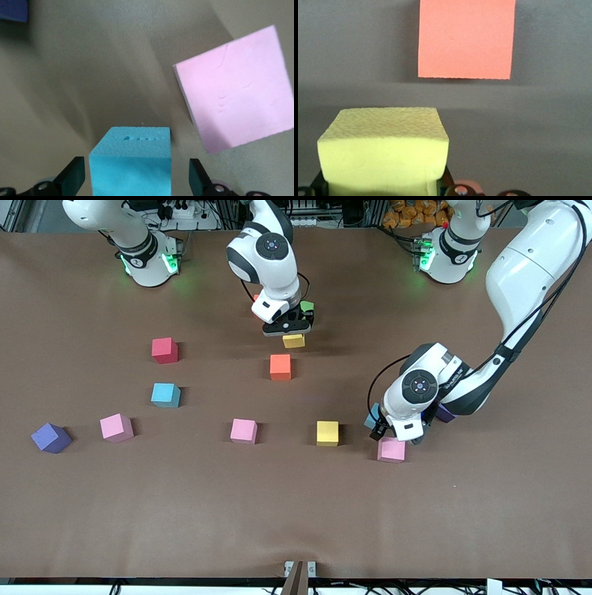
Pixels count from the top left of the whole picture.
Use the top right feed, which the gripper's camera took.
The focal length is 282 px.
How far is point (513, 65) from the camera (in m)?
0.237
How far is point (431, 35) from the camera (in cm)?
18.3
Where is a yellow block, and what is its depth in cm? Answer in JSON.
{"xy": [383, 149], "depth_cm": 11.8}
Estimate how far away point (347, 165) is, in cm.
12.0
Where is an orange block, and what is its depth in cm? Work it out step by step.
Position in the image: (466, 30)
Opposite edges: (418, 28), (514, 30)
Size in the image = √((514 - 418)² + (30 - 28)²) = 96 px
Real size ≈ 6.1 cm
Depth = focal length · real size / size in the image = 282 · 6.1 / 96 = 17.9 cm
